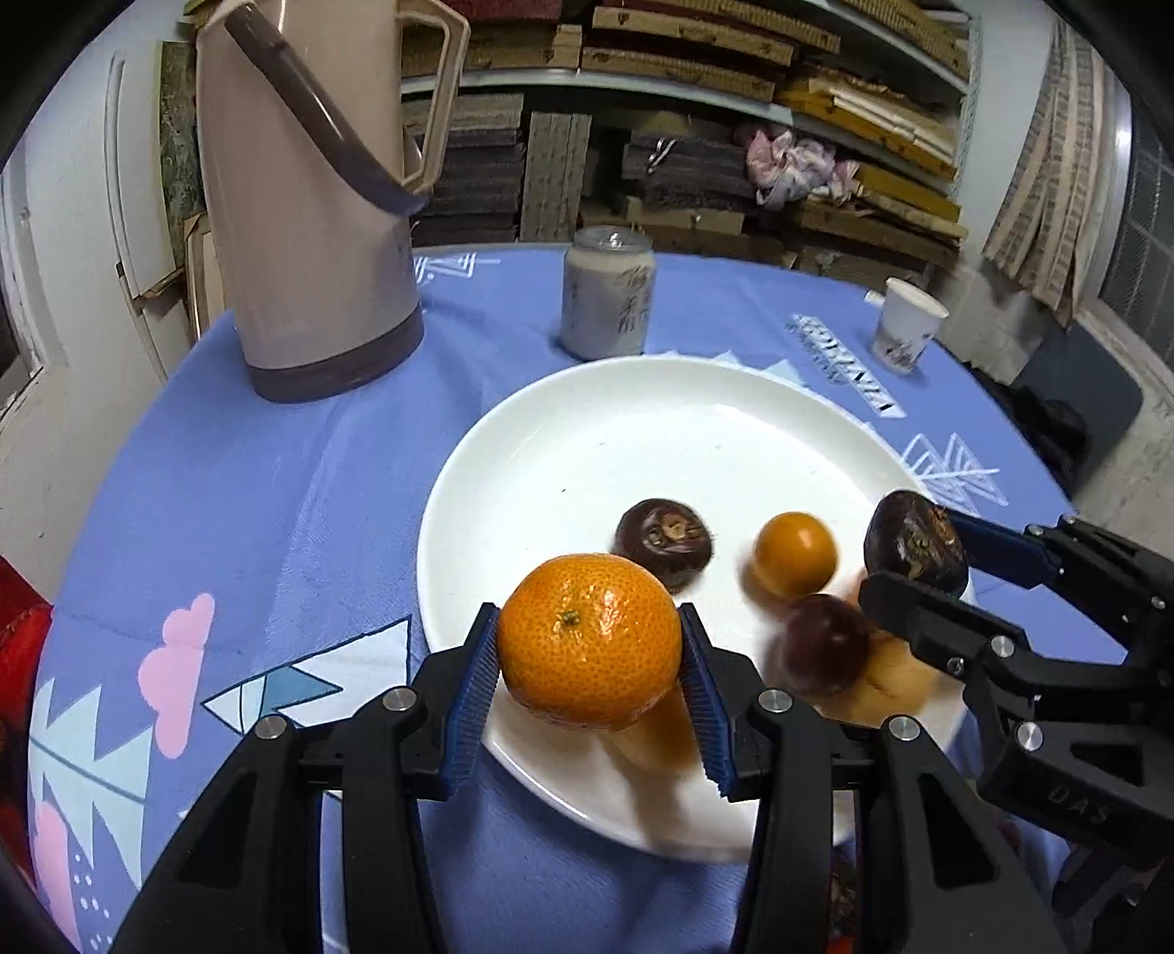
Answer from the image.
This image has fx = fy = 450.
Q: If this photo were flipped upside down, would the orange mandarin at (589, 641) appear above the paper cup?
A: yes
Q: If the small orange fruit at (795, 555) were turned to face the tall beige thermos, would it be facing to the left or right in the photo?
A: left
Q: Taking the top-left corner as the origin, which would have the maximum y pixel coordinate, the tall beige thermos or the orange mandarin at (589, 641)?
A: the orange mandarin
Q: Imagine looking back at the camera from the far side of the scene. Would the orange mandarin at (589, 641) be on your left or right compared to the small orange fruit at (795, 555)?
A: right
Q: If I'm facing the camera, should I look to my right or left of the tall beige thermos to find the orange mandarin at (589, 641)?
A: left
Q: Looking from the bottom of the picture upward, is the tall beige thermos seen earlier than the paper cup?
A: no
